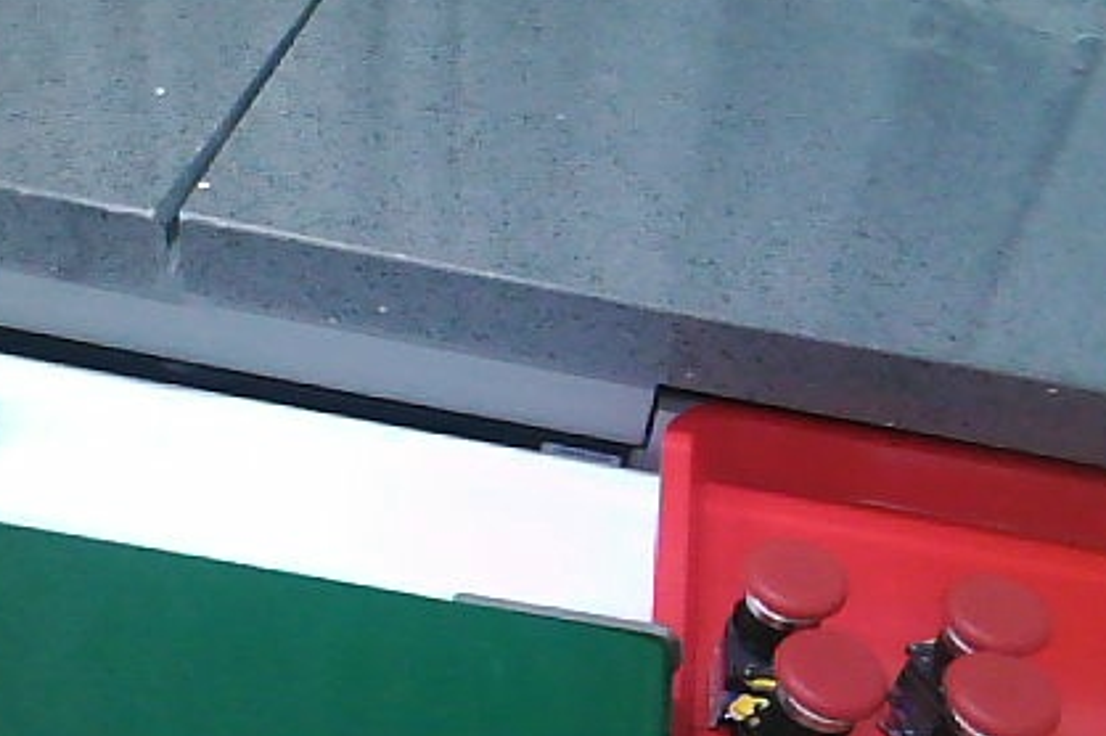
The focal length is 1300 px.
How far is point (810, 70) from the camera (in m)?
0.763
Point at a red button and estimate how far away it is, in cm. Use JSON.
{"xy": [1001, 615], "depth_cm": 45.8}
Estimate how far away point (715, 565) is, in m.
0.572
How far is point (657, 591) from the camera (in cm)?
51.3
